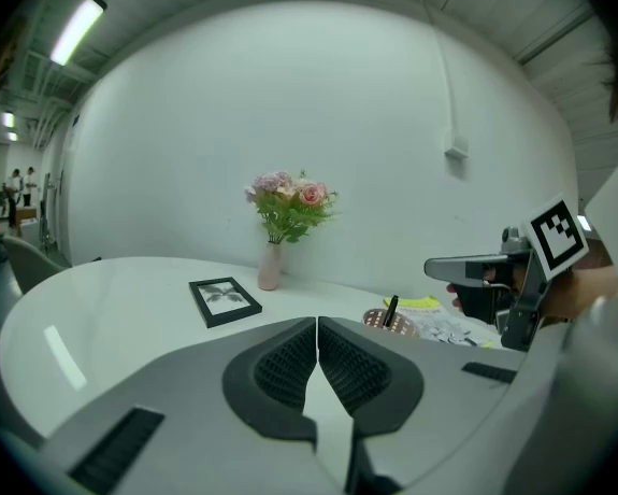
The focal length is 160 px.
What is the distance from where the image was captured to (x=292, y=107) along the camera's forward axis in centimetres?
45.6

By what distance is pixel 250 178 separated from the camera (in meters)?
0.51

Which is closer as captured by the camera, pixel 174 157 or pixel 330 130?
pixel 330 130

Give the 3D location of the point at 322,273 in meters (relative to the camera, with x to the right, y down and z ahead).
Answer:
(0.048, 0.091, 0.551)

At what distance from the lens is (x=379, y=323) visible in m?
0.23

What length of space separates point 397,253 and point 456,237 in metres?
0.27

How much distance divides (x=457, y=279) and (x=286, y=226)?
0.35m

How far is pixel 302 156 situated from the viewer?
0.49 m

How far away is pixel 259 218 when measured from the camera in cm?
53.2

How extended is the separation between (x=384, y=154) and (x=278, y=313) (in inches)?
22.37

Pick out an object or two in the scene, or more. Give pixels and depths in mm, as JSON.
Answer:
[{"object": "holder", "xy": [382, 321], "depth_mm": 231}]

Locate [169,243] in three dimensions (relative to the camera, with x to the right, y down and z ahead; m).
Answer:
(-0.604, -0.010, 0.585)

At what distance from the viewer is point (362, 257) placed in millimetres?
530

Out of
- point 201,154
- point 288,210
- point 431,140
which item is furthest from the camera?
point 201,154

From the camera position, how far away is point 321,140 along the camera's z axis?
0.47 m

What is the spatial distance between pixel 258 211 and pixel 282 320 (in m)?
0.26

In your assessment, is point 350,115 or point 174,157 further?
point 174,157

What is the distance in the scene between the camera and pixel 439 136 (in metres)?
0.43
